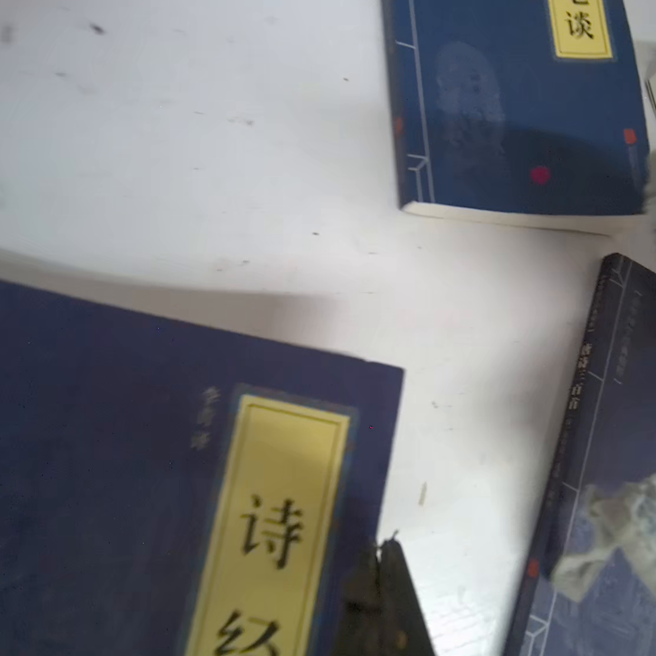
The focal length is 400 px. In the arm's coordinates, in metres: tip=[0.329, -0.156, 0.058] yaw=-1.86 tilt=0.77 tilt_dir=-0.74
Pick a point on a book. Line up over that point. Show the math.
Book: pixel (56, 478)
Where the gripper would land: (350, 538)
Error right in the picture: about -0.073 m
Error up in the picture: about 0.018 m
Picture right, in the arm's axes = (cos(yaw), sin(yaw)) = (cos(-1.86), sin(-1.86)) = (-0.285, -0.958)
Picture up, in the arm's axes = (-sin(yaw), cos(yaw)) = (0.958, -0.285)
Move = error right * picture right + error up * picture up = -0.073 * (-0.285, -0.958) + 0.018 * (0.958, -0.285) = (0.038, 0.065) m
Target = tip + move = (0.329, -0.156) + (0.038, 0.065) = (0.367, -0.091) m
Length of the move = sqrt(0.038^2 + 0.065^2) = 0.075 m
Lined up already (within 0.02 m)? 0.075 >= 0.02, so no
